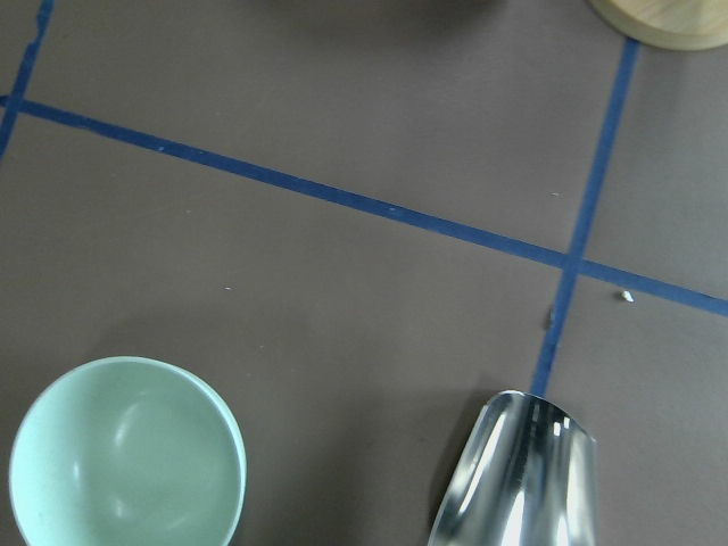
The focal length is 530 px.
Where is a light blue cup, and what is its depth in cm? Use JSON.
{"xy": [127, 457], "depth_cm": 34.6}
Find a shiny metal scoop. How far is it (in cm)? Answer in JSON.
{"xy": [521, 489], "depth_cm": 31.9}
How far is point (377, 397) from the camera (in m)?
0.35
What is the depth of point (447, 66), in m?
0.36
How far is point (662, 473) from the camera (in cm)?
33.5
